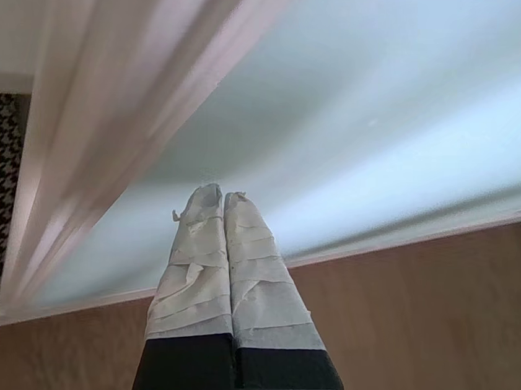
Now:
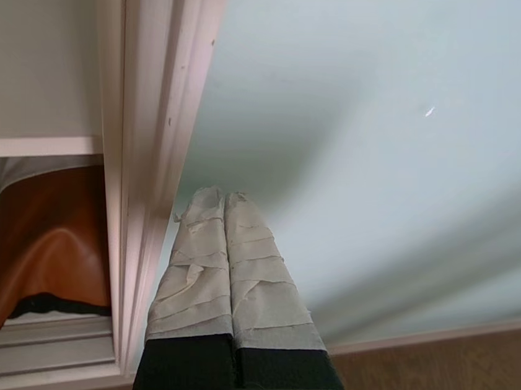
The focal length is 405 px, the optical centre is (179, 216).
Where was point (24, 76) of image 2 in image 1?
out of view
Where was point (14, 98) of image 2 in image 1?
out of view
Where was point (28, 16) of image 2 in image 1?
out of view
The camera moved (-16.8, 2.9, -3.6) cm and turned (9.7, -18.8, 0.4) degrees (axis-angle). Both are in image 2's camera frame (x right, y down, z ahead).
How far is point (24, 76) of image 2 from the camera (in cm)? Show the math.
Match in image 1: out of view, so can't triangulate
Depth by eye: about 25.6 cm
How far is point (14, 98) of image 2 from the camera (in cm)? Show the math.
Match in image 1: out of view, so can't triangulate
Depth by eye: about 24.7 cm
